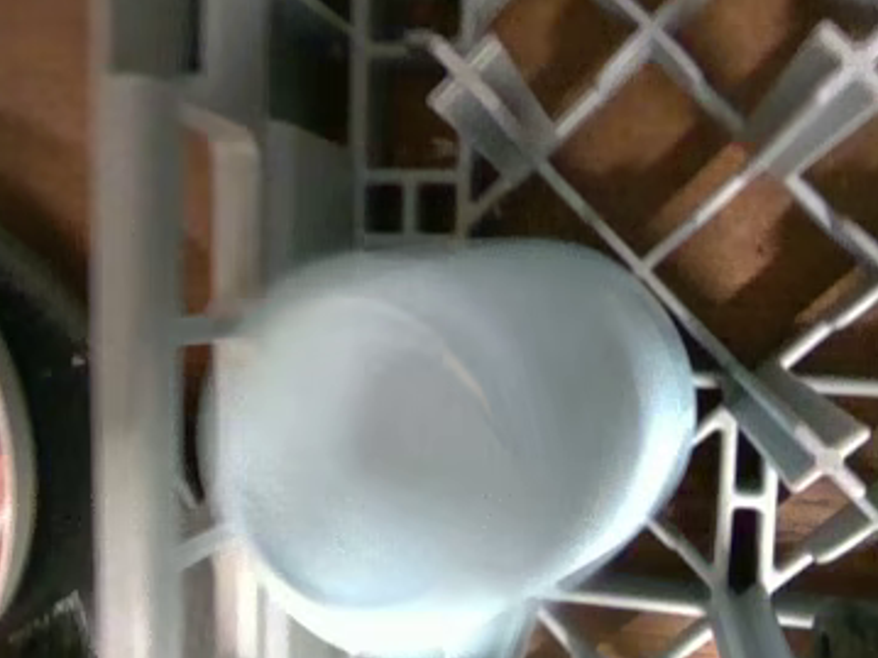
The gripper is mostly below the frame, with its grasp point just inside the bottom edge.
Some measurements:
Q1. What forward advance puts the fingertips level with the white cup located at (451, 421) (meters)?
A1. 0.022 m.

